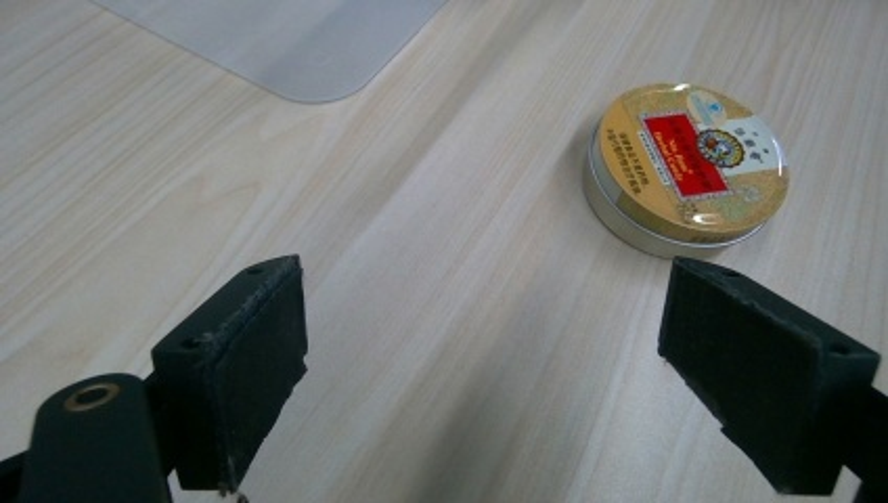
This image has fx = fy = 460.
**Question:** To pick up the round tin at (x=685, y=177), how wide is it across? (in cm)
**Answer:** roughly 6.6 centimetres

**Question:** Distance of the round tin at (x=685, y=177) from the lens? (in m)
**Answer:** roughly 0.163 metres

